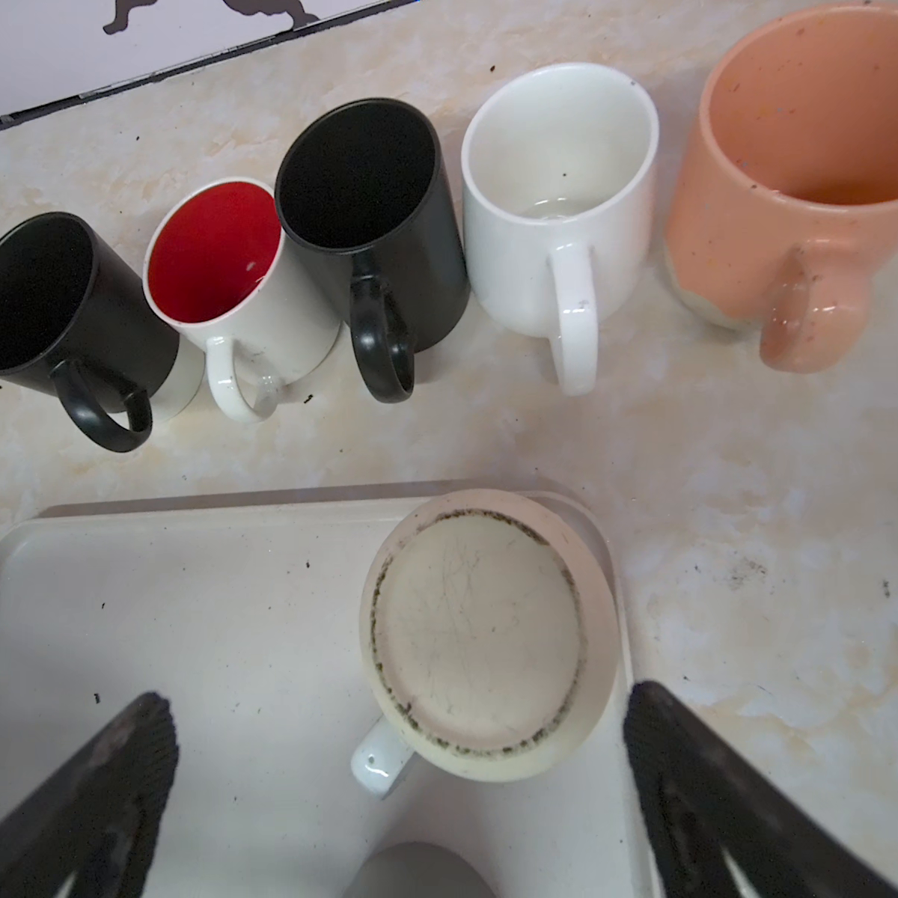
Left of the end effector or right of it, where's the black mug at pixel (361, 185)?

left

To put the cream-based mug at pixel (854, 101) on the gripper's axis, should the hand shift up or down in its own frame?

up

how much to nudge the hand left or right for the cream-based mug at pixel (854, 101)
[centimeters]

right 19.2 centimeters

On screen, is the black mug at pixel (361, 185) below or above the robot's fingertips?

above

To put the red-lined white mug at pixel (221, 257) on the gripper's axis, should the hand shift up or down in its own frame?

up

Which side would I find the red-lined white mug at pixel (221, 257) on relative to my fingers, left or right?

left

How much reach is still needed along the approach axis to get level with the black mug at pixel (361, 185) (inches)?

approx. 9.1 inches

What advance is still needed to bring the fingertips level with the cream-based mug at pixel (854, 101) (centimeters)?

approx. 17.7 centimeters

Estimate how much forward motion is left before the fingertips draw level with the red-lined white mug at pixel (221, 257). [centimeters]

approx. 24.8 centimeters

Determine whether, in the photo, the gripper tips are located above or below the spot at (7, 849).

above

